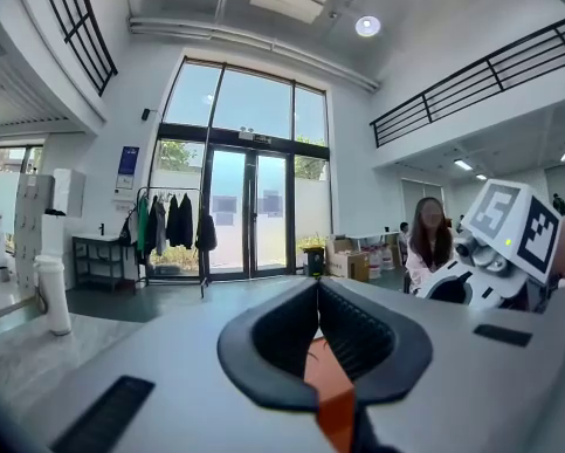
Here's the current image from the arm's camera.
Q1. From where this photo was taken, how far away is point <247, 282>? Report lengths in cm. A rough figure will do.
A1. 308 cm

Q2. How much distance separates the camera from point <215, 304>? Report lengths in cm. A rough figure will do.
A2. 222 cm

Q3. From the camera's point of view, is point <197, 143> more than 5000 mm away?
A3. no

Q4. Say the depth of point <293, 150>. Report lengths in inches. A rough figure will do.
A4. 130 in

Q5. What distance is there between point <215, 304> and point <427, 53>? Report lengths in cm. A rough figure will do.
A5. 590 cm

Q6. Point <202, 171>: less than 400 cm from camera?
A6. yes

